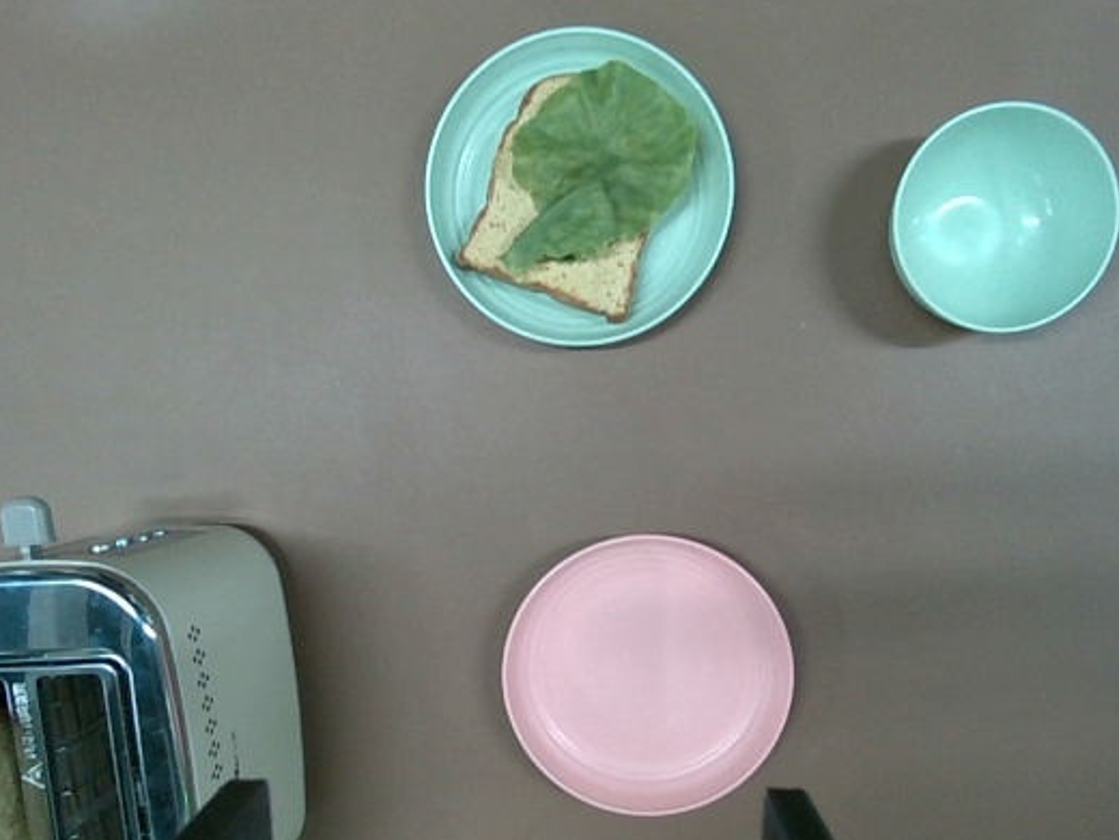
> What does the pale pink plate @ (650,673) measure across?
The pale pink plate @ (650,673) is approximately 20.1 cm in width.
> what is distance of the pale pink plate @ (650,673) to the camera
The distance between the lens and the pale pink plate @ (650,673) is 59.1 cm.
